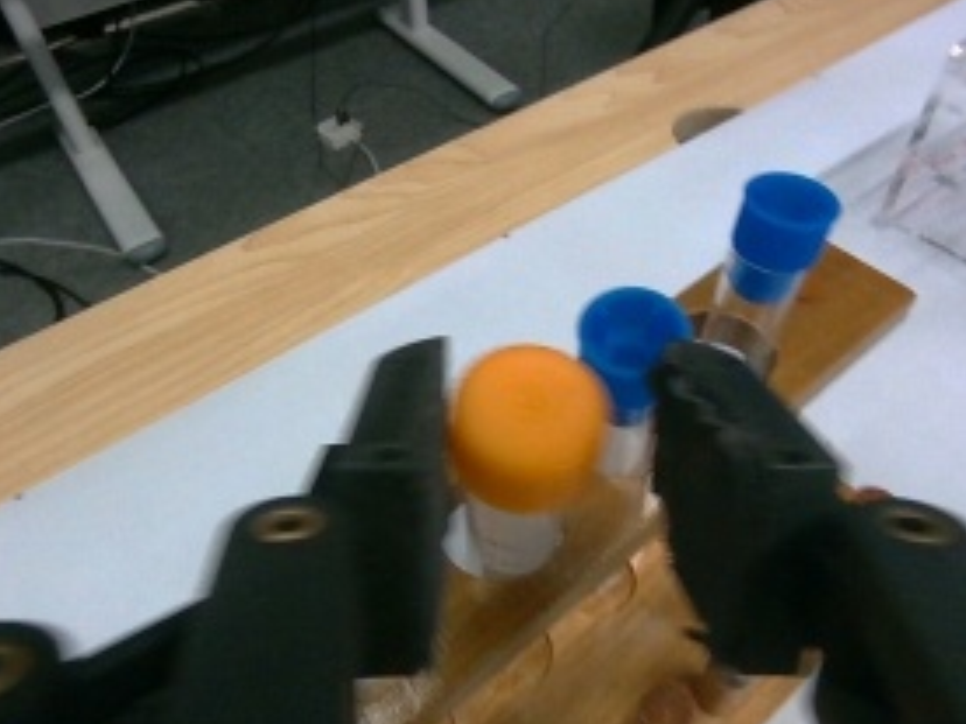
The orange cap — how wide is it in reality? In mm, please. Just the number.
19
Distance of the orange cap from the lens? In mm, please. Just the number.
93
